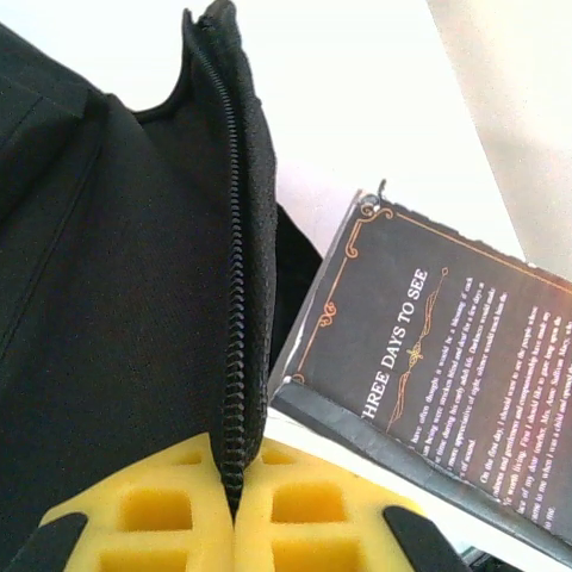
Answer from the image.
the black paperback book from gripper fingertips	0.173 m
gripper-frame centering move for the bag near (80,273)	left by 0.087 m and down by 0.037 m
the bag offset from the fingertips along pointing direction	0.173 m
